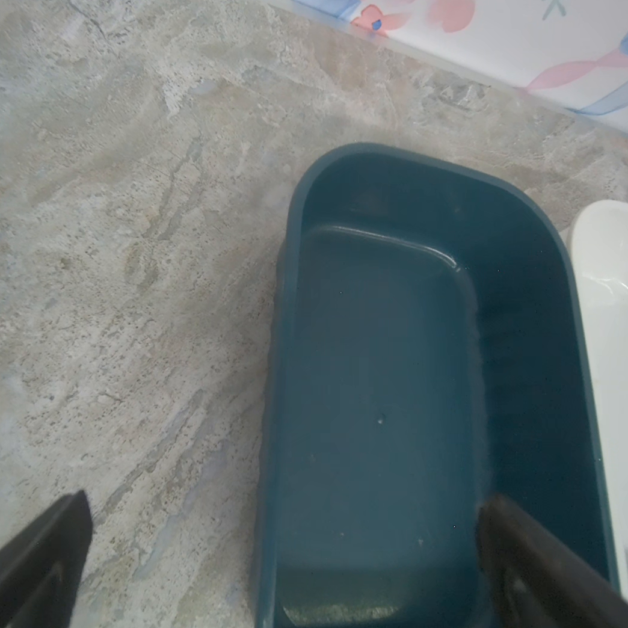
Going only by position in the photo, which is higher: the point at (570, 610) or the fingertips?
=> the fingertips
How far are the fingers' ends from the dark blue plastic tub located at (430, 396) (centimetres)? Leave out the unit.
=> 17.7
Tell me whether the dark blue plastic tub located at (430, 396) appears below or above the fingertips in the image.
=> above
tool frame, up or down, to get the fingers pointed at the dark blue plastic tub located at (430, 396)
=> down
